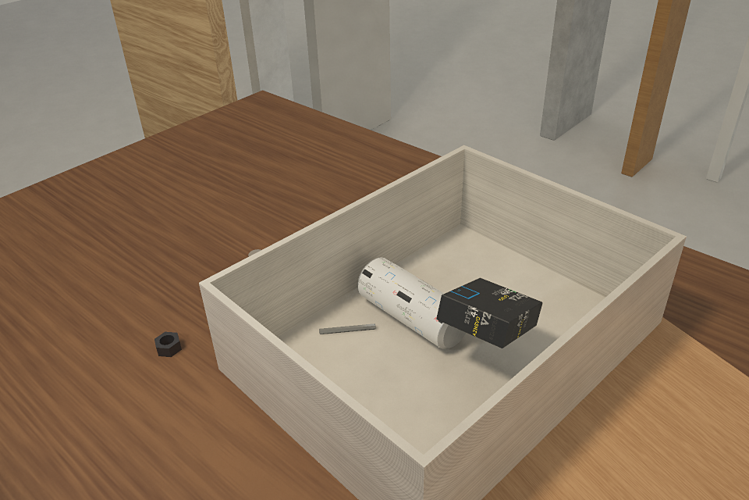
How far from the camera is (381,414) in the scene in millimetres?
667

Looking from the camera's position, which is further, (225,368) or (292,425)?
(225,368)

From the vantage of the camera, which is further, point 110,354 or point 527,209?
point 527,209

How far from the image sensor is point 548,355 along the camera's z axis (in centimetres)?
56.3

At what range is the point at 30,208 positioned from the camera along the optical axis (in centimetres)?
101.0

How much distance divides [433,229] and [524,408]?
364mm

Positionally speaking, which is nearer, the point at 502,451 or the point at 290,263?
the point at 502,451

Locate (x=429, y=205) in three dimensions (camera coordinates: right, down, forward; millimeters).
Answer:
(71, -58, 864)

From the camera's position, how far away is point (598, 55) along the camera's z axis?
2534 mm

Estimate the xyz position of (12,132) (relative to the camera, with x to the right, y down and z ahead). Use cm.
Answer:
(-146.7, -47.5, 271.6)

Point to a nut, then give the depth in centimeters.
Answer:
(169, 348), 73.8 centimeters

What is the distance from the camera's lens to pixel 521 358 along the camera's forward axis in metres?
0.723

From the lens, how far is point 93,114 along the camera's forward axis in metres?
2.837

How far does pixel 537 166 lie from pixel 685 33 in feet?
5.543

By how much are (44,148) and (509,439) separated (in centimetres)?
251.5

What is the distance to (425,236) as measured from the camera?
2.910 feet

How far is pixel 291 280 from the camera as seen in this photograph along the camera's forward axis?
0.738 m

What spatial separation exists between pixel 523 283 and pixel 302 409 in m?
0.351
